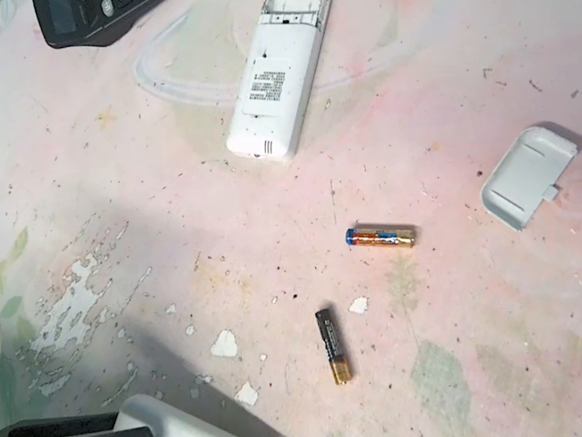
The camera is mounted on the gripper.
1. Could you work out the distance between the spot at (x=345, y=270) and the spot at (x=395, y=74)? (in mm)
About 132 mm, straight-line.
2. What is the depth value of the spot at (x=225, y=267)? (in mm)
Its depth is about 380 mm.
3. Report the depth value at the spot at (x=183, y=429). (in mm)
The depth is 331 mm.
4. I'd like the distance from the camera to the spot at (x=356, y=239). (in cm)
33.3 cm from the camera.
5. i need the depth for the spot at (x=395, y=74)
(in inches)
It's roughly 14.0 in from the lens.
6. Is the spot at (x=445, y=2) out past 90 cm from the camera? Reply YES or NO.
NO.
